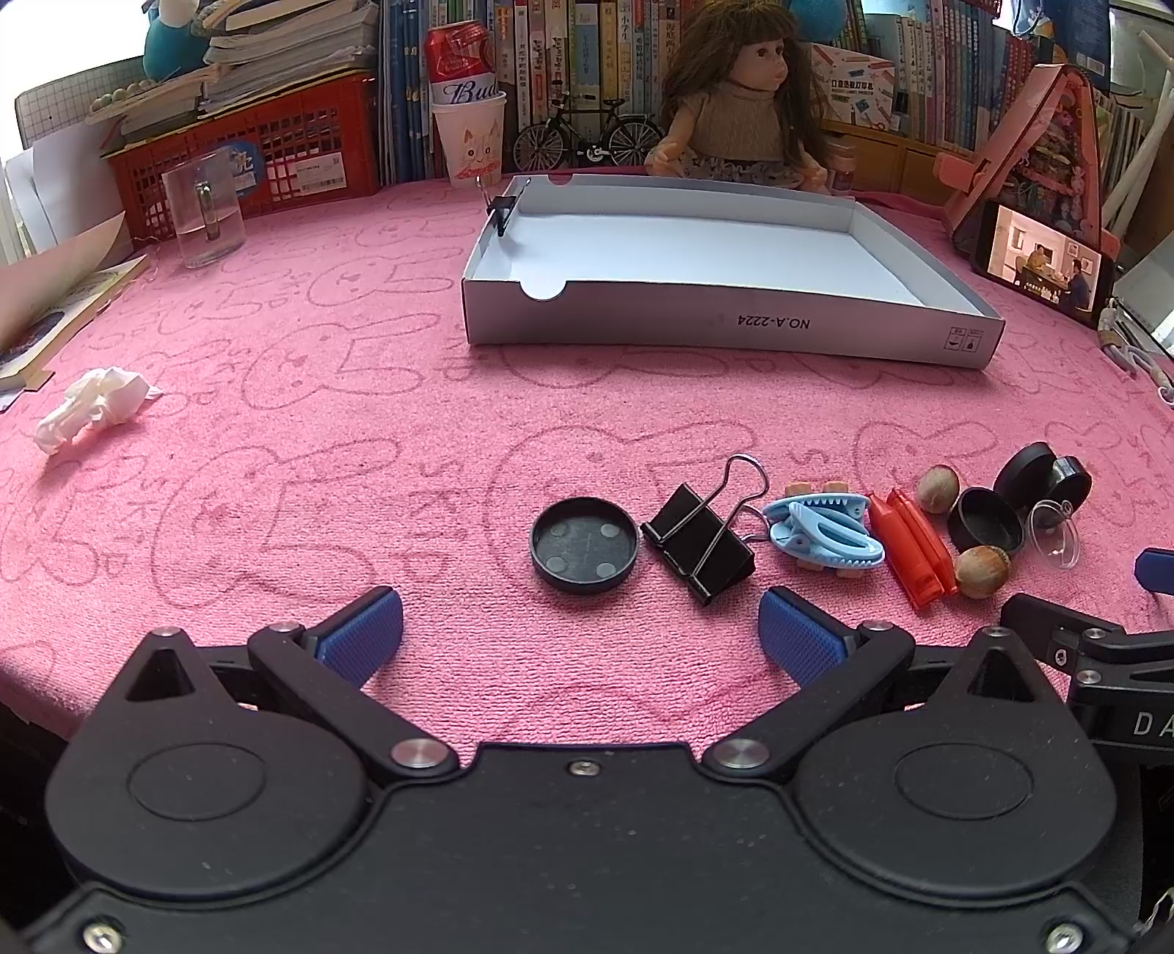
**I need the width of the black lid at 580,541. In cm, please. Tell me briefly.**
About 3.4 cm across.

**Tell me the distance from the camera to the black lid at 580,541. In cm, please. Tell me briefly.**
About 17.4 cm.

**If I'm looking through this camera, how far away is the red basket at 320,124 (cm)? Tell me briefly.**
47.4 cm.

